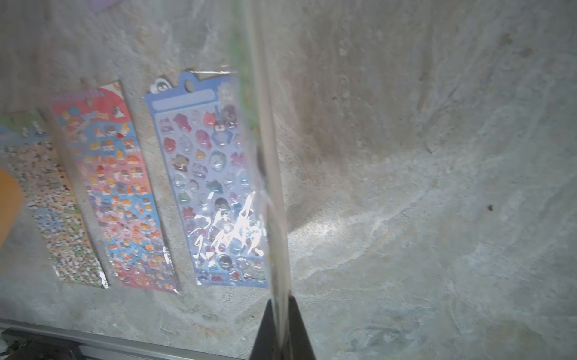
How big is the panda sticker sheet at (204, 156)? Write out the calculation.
True size ~ 20.1 cm
Edge pixels: (183, 72), (238, 285)
Size in pixels = sqrt((238 - 183)**2 + (285 - 72)**2) = 220 px
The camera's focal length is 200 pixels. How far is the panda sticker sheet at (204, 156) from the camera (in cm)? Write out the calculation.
Distance from the camera = focal length * true size / size in pixels = 200 * 20.1 / 220 = 18.3 cm
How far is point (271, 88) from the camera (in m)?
0.157
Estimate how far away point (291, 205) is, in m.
0.181
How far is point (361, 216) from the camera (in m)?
0.169
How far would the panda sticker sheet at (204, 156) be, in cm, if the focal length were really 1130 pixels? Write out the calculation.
Distance from the camera = focal length * true size / size in pixels = 1130 * 20.1 / 220 = 103.2 cm
